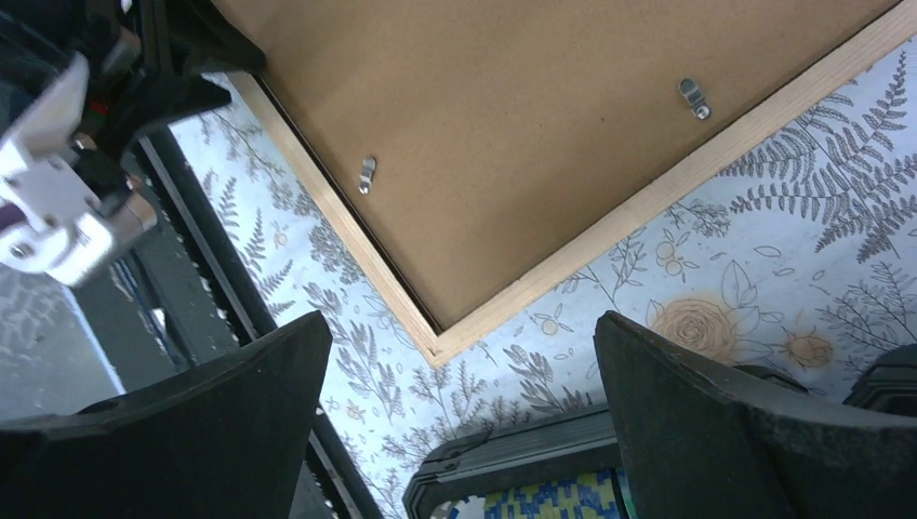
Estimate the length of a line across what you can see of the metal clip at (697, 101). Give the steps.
Real span: about 2.2 cm
Opposite edges: (683, 80), (708, 117)
Span in the image = sqrt((708 - 683)^2 + (117 - 80)^2) = 45 px
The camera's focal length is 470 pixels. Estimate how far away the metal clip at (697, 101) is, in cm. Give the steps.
Distance = focal length * real span / span in the image = 470 * 2.2 / 45 = 23.0 cm
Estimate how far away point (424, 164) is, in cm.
28.3
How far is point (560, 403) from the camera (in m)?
0.279
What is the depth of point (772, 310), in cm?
24.2
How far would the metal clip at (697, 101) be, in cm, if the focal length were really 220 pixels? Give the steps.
Distance = focal length * real span / span in the image = 220 * 2.2 / 45 = 10.8 cm
